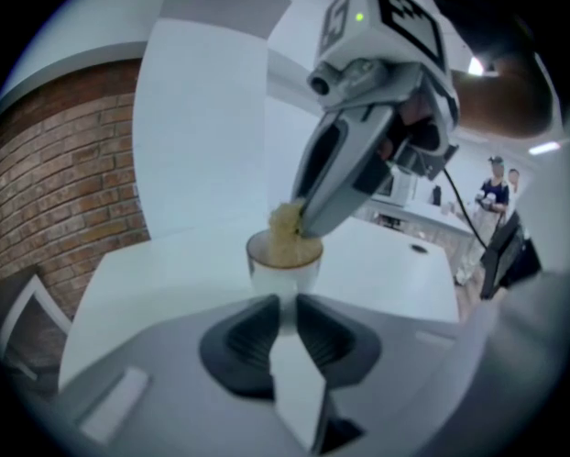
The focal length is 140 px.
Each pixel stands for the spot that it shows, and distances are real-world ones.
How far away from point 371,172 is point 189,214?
0.451 meters

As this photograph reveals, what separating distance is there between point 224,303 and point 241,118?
49.6cm

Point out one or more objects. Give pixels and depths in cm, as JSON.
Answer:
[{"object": "scrubber", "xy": [284, 232], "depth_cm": 10.6}]

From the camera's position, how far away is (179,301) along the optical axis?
6.25 inches

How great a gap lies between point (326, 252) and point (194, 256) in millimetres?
287

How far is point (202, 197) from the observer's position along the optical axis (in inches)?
14.83

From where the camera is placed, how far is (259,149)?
1.435 feet

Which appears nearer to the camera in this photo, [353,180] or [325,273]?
[353,180]

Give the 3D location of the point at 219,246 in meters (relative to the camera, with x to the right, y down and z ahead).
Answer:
(-0.154, 0.043, 0.306)

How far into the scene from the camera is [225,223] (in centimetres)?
43.3

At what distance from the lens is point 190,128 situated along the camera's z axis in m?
0.284

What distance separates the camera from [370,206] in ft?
3.115

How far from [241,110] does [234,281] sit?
48.6cm

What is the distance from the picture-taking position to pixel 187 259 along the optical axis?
0.829 feet

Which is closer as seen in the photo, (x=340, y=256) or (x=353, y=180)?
(x=353, y=180)

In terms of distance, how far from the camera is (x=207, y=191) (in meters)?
0.381

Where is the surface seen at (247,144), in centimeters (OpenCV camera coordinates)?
(-12.3, -27.9, 40.7)

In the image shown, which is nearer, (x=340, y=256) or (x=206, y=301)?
(x=206, y=301)
